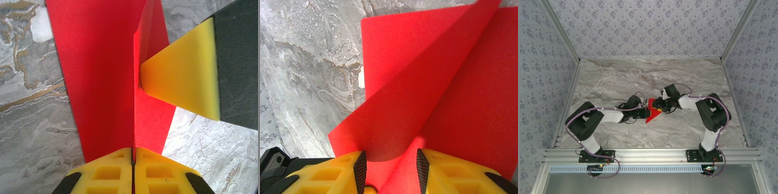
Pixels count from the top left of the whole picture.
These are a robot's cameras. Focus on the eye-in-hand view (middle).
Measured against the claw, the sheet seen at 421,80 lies right.
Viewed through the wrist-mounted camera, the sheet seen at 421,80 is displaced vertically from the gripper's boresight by 0.05 m up.
